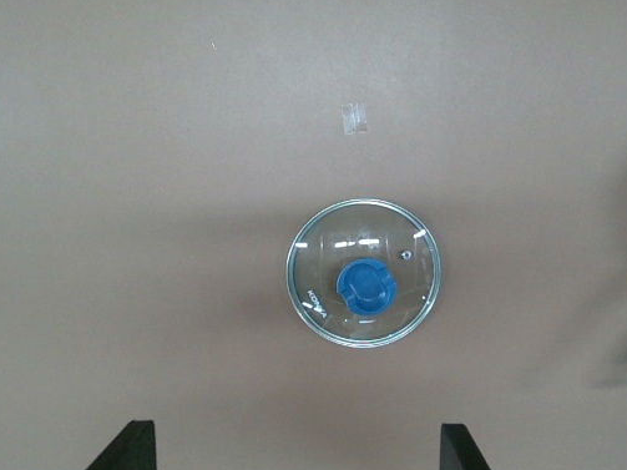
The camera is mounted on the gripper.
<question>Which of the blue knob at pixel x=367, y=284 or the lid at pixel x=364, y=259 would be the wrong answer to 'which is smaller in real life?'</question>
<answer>the lid</answer>
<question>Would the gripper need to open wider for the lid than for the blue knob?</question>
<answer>yes</answer>
